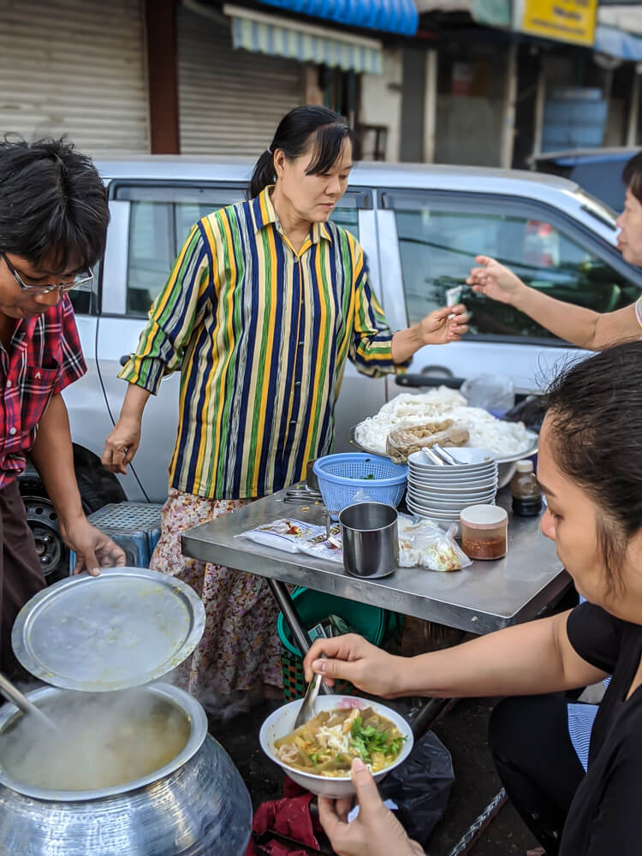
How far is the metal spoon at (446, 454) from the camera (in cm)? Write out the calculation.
Edge pixels: (433, 445), (457, 465)
True size parallel to the image plane ≈ 8.8 cm
Apparent size = √((457 - 433)² + (465 - 445)²) = 31 px
Focal length ≈ 820 px
Distance from the camera = focal length · true size / apparent size = 820 · 8.8 / 31 = 232.8 cm
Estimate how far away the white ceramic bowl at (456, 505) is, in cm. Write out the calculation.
Edge pixels: (405, 502), (495, 502)
True size parallel to the image plane ≈ 25.1 cm
Apparent size = 495 - 405 = 90 px
Distance from the camera = focal length · true size / apparent size = 820 · 25.1 / 90 = 228.7 cm
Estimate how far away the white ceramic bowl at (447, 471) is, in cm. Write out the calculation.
Edge pixels: (408, 476), (497, 470)
True size parallel to the image plane ≈ 24.5 cm
Apparent size = √((497 - 408)² + (476 - 470)²) = 89 px
Distance from the camera = focal length · true size / apparent size = 820 · 24.5 / 89 = 225.7 cm
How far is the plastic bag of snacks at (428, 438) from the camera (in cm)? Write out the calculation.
Edge pixels: (386, 453), (467, 428)
True size parallel to the image plane ≈ 25.5 cm
Apparent size = √((467 - 386)² + (453 - 428)²) = 85 px
Distance from the camera = focal length · true size / apparent size = 820 · 25.5 / 85 = 246.0 cm
